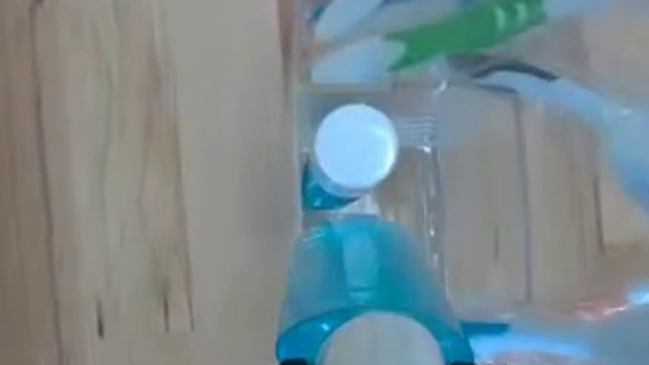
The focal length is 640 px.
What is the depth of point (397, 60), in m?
0.195
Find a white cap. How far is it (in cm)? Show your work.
Location: (354, 139)
Edges: (355, 105), (355, 196)
Size in pixels = 196 - 105 = 91 px
Real size ~ 2.4 cm
Distance from the camera = focal length * real size / size in pixels = 640 * 2.4 / 91 = 16.9 cm
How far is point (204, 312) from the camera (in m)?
0.261
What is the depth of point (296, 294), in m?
0.130
